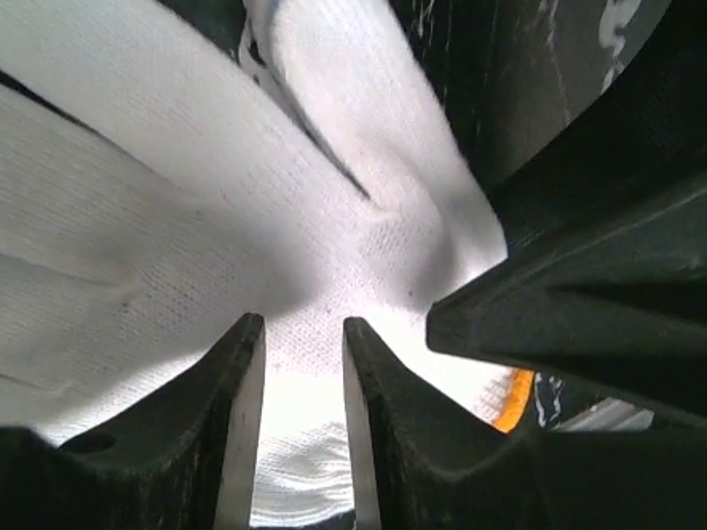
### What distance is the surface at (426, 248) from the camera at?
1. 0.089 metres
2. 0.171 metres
2.

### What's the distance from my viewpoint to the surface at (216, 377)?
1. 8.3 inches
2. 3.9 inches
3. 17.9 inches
2.

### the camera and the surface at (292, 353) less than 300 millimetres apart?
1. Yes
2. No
1.

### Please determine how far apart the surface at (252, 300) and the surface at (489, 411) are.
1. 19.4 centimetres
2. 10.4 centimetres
2.

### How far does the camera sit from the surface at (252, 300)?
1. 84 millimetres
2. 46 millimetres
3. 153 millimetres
3.

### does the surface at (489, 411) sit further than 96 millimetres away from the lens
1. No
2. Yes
2.

